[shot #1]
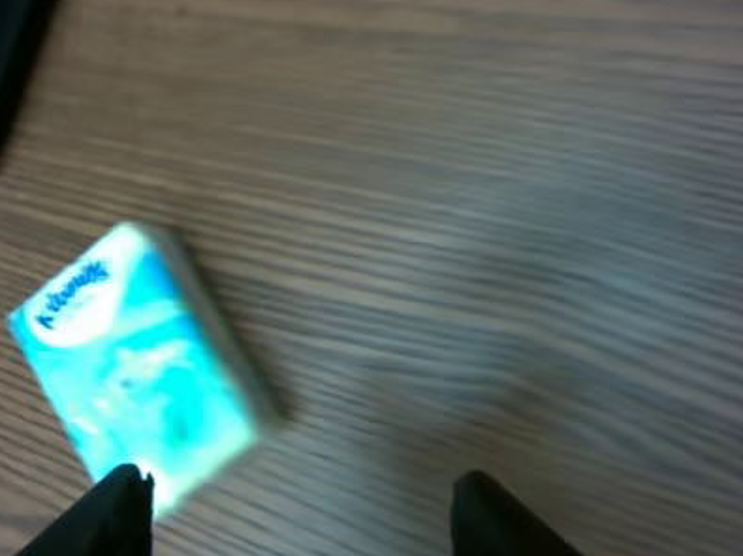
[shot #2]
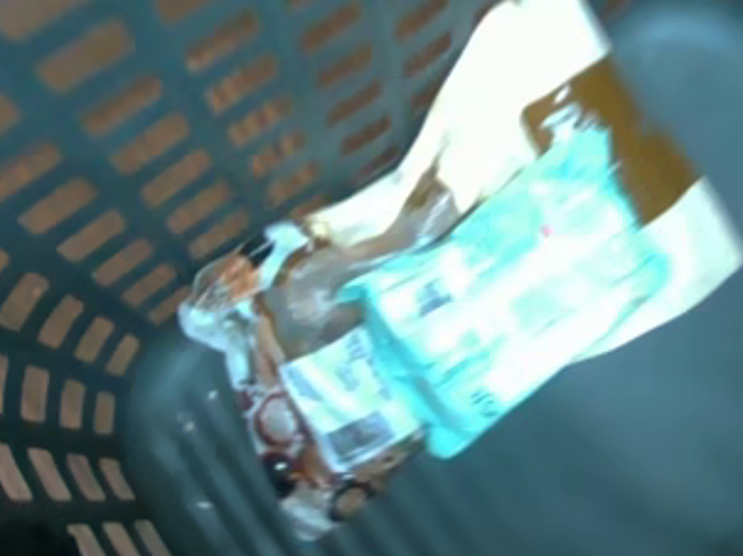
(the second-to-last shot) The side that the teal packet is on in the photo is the left.
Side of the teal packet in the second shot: right.
